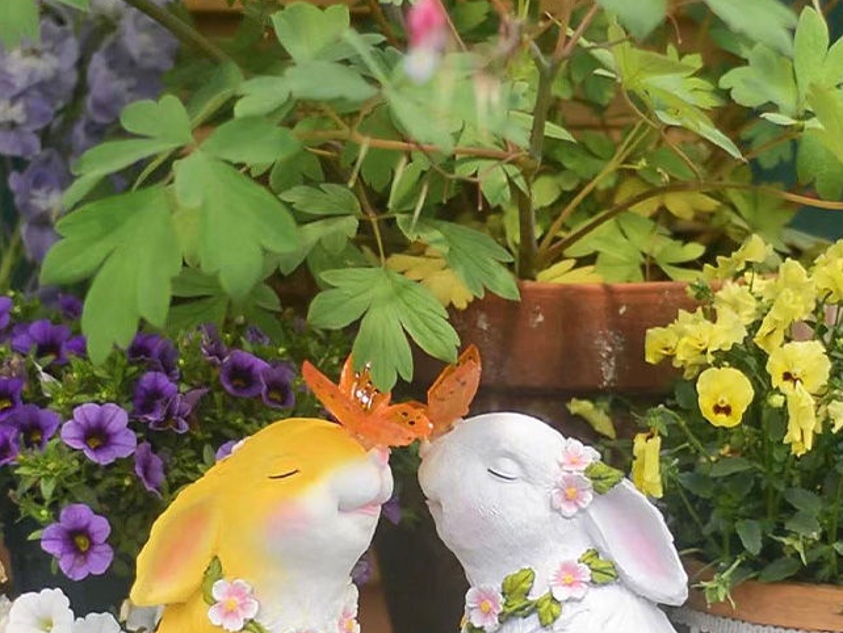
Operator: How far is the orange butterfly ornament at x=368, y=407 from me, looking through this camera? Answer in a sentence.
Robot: The depth is 0.947m.
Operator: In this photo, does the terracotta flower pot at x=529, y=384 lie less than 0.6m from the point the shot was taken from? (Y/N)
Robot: N
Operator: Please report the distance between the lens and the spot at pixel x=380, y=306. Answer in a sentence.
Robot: The depth is 0.922m.
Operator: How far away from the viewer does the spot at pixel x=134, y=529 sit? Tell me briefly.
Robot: 1.022m from the camera.
